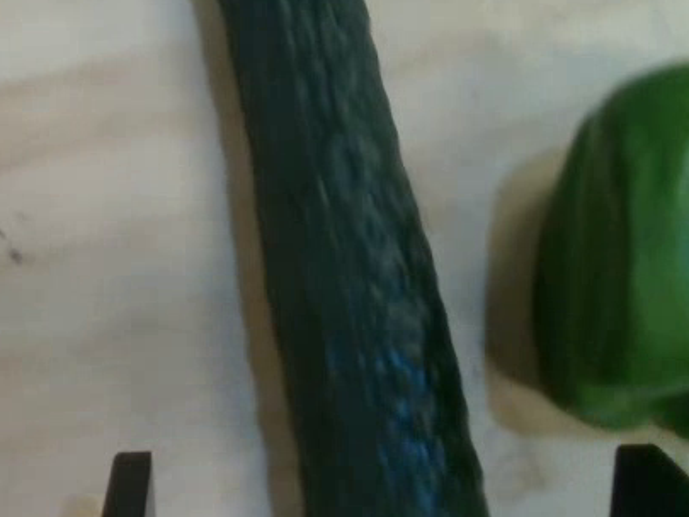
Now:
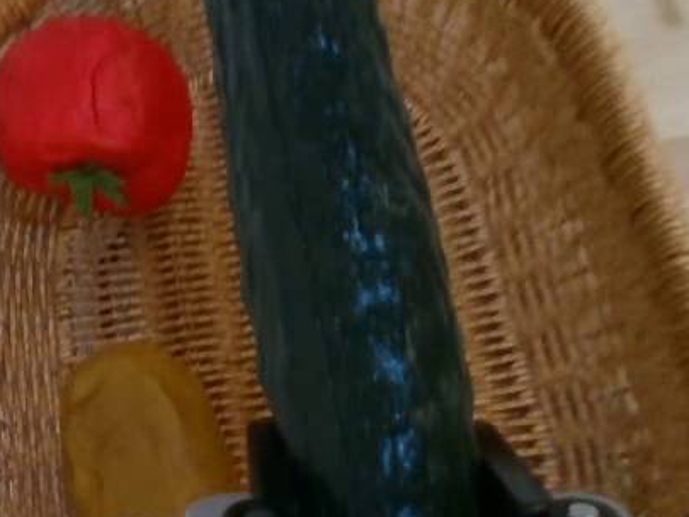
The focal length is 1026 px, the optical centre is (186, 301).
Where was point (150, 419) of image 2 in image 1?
out of view
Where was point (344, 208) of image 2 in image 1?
moved
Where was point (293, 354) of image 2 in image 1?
moved
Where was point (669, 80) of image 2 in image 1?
out of view
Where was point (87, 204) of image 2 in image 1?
out of view
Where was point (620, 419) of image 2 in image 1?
out of view
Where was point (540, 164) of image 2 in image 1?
out of view
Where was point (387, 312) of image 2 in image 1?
moved
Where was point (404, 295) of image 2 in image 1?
moved
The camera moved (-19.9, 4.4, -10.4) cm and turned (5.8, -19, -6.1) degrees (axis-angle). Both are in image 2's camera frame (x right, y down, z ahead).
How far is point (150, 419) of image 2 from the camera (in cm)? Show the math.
Match in image 1: out of view, so can't triangulate
Depth by eye: about 32.1 cm
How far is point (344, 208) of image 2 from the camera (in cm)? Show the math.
Match in image 1: it moved, so can't triangulate
Depth by eye: about 15.6 cm
